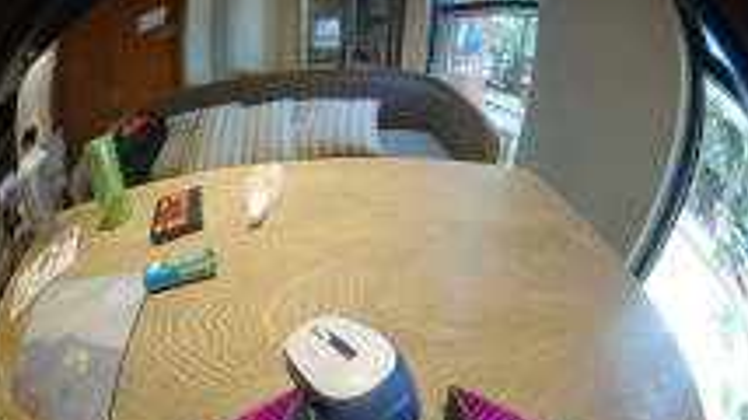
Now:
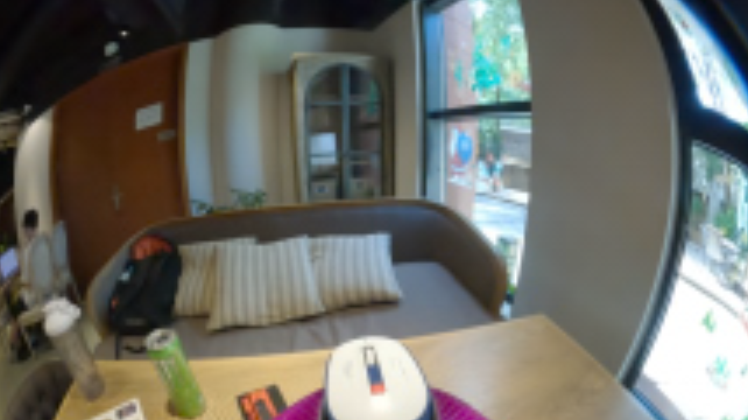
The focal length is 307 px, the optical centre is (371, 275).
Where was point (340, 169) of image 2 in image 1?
[343, 52]
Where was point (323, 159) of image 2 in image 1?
[325, 42]
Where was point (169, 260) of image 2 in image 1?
[154, 131]
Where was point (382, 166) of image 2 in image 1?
[388, 52]
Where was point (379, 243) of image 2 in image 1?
[366, 107]
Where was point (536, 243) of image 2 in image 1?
[535, 125]
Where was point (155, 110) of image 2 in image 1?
[158, 13]
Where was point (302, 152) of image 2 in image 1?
[304, 35]
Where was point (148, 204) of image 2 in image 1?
[146, 97]
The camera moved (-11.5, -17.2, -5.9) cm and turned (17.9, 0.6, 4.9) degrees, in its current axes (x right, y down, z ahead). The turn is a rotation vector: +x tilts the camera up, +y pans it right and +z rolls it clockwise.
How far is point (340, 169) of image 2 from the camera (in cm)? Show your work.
Match in image 1: (343, 52)
Lens distortion: too large to triangulate
Depth by eye ≈ 244.9 cm
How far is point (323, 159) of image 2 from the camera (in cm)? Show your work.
Match in image 1: (325, 42)
Lens distortion: too large to triangulate
Depth by eye ≈ 237.1 cm
